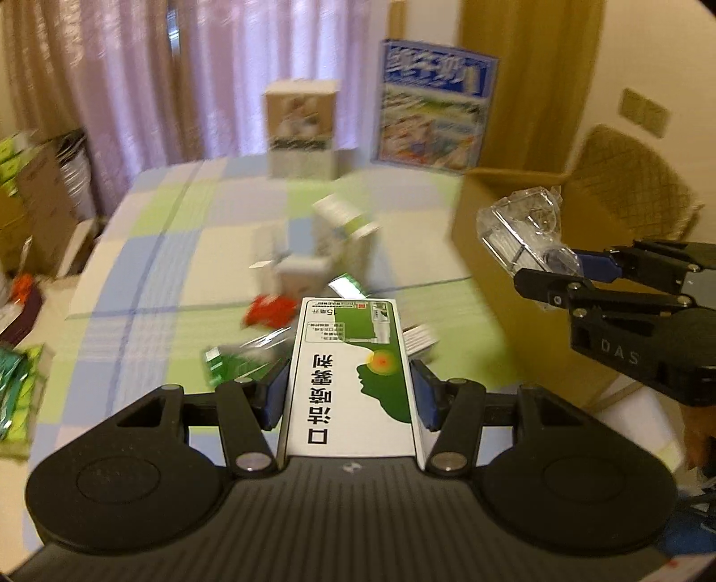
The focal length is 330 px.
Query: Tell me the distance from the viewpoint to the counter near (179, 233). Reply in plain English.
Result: I'd estimate 49.0 cm.
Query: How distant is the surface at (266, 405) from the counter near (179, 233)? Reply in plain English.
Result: Around 49.2 cm, point to point.
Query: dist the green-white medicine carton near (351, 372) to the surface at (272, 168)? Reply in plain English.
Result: About 57.0 cm apart.
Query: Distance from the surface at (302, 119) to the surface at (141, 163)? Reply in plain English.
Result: They're about 123.3 cm apart.
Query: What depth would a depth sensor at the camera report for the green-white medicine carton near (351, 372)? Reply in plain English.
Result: I'd estimate 11.3 cm.
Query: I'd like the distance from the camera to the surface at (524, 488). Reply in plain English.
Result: I'd say 4.8 cm.
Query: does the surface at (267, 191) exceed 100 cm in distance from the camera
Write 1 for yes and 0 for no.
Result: 0
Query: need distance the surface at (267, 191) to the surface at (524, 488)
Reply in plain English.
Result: Straight line: 60.9 cm.
